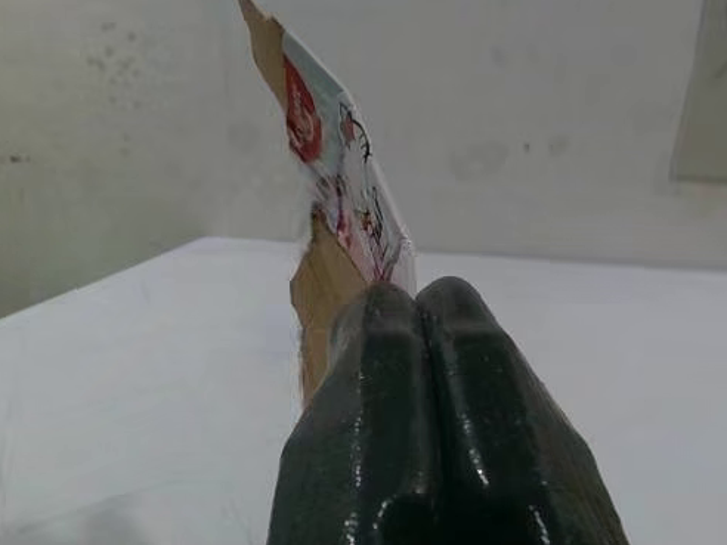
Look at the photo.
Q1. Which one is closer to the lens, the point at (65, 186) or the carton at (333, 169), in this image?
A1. the carton at (333, 169)

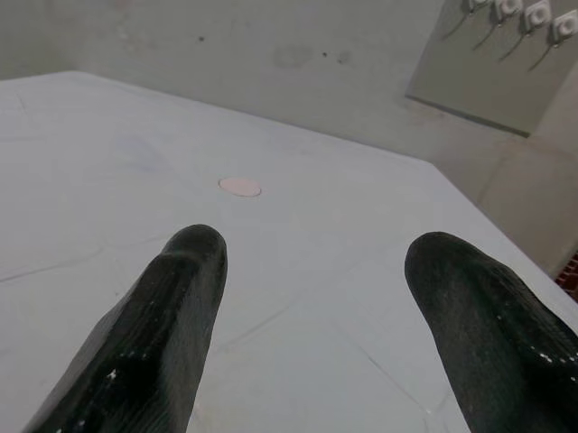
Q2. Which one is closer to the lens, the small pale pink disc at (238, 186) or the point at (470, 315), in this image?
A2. the point at (470, 315)

